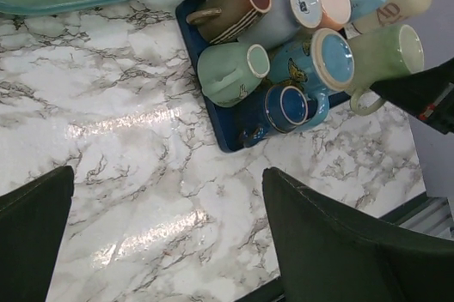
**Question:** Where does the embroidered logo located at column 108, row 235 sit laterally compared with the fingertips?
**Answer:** No embroidered logo in view.

